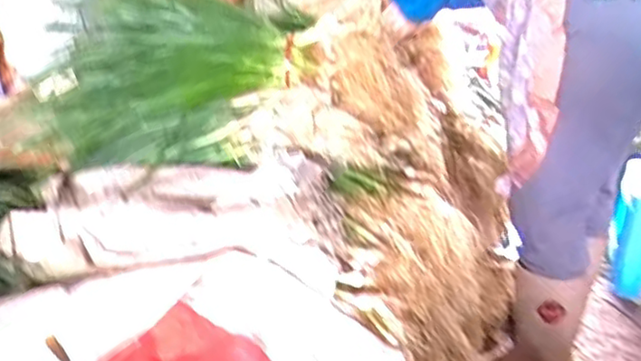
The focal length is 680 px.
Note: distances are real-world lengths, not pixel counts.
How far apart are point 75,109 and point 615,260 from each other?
5.038 feet

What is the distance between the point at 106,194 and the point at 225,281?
233 mm

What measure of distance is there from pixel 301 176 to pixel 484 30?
191.2 cm

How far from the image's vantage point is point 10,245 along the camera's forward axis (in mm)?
855

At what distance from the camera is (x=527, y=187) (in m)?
1.192

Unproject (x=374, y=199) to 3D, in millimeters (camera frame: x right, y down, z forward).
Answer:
(71, 25, 894)

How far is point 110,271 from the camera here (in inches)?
30.48

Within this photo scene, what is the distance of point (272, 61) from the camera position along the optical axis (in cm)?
100.8

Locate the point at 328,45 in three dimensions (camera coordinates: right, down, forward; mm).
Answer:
(11, -196, 985)

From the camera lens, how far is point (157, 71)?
3.215ft

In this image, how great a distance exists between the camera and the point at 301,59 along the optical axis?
3.312 ft

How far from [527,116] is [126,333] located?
76.1cm

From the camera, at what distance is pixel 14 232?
853 mm

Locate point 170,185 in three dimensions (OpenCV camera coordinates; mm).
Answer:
(-192, 6, 858)

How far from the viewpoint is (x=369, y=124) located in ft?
3.232

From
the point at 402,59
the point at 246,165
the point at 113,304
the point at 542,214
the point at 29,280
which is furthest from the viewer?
the point at 542,214

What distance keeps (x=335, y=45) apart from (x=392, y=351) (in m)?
0.449

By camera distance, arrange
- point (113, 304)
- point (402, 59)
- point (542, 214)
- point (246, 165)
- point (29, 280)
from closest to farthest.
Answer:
point (113, 304)
point (29, 280)
point (246, 165)
point (402, 59)
point (542, 214)

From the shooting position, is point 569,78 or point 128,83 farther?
point 569,78

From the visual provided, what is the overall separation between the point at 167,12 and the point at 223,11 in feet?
0.294

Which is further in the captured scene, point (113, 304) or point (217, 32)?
point (217, 32)

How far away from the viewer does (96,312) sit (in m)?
0.708

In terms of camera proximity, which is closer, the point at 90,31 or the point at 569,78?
the point at 90,31
